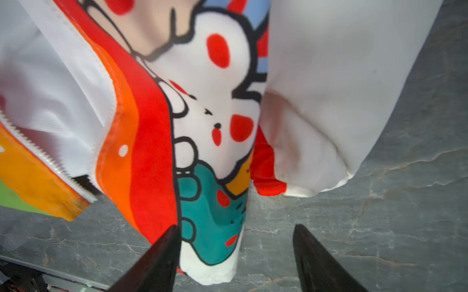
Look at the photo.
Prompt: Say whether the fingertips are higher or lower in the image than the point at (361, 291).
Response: higher

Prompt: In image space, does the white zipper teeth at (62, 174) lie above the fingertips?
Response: yes

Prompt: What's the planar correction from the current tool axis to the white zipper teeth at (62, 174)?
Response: left: 183 mm and down: 21 mm

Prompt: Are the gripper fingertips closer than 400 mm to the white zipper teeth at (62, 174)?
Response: yes

